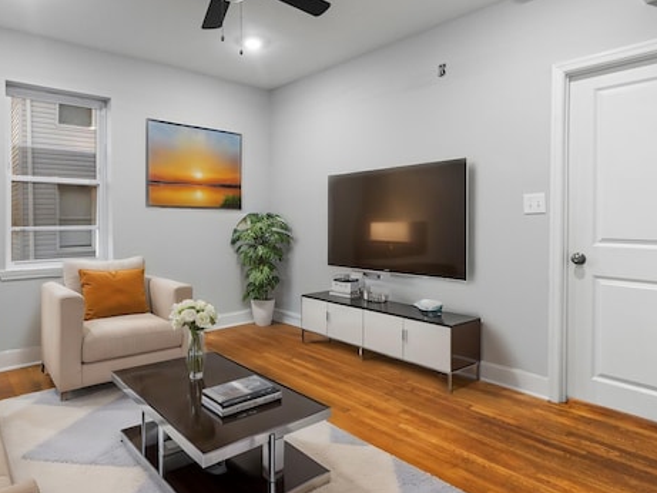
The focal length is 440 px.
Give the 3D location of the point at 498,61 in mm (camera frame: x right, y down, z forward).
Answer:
(1193, -1324, 3257)

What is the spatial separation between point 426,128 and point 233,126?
2207mm

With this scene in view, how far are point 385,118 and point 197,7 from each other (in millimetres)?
1813

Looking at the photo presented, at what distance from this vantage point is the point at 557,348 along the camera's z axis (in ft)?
10.0

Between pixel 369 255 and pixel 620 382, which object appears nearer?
pixel 620 382

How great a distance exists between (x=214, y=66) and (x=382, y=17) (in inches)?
70.4

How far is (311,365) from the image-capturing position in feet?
11.9

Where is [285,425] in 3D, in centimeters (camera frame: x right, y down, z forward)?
(-17, 69, 174)

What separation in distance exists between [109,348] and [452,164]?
2777mm

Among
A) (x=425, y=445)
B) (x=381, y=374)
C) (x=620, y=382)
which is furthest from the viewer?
(x=381, y=374)

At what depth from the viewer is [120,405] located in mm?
2687

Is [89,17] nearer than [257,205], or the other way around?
[89,17]

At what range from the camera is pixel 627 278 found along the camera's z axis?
113 inches

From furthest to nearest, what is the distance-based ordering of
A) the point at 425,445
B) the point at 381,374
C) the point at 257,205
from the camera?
the point at 257,205 > the point at 381,374 > the point at 425,445

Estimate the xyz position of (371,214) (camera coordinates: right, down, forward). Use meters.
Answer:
(0.36, -0.29, 3.98)

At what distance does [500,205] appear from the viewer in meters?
3.30

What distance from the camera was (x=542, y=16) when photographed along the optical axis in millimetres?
3030

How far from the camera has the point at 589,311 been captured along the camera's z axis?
3.01 meters

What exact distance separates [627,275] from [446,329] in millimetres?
1097

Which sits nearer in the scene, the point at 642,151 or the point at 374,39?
the point at 642,151

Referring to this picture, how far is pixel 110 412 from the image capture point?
259 centimetres

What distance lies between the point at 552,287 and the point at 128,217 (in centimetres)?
352

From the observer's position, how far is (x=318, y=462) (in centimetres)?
216
